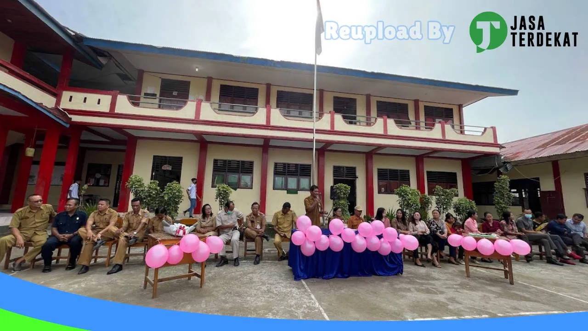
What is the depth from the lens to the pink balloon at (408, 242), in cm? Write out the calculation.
Edge pixels: (401, 242), (418, 242)
Actual size across the line of sight ≈ 31.3 cm
Size in pixels = 418 − 401 = 17 px
Focal length ≈ 250 px
Depth = focal length × actual size / size in pixels = 250 × 31.3 / 17 = 460.3 cm
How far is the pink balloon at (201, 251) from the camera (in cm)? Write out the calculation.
Edge pixels: (207, 245), (195, 261)
Actual size across the line of sight ≈ 29.7 cm
Size in pixels = √((207 − 195)² + (261 − 245)²) = 20 px
Depth = focal length × actual size / size in pixels = 250 × 29.7 / 20 = 371.2 cm
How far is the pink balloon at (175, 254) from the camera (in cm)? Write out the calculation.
Edge pixels: (175, 244), (175, 264)
Actual size across the line of sight ≈ 27.8 cm
Size in pixels = 264 − 244 = 20 px
Depth = focal length × actual size / size in pixels = 250 × 27.8 / 20 = 347.5 cm
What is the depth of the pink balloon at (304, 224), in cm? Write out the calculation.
Edge pixels: (304, 215), (304, 232)
Actual size across the line of sight ≈ 30.1 cm
Size in pixels = 232 − 215 = 17 px
Depth = focal length × actual size / size in pixels = 250 × 30.1 / 17 = 442.6 cm
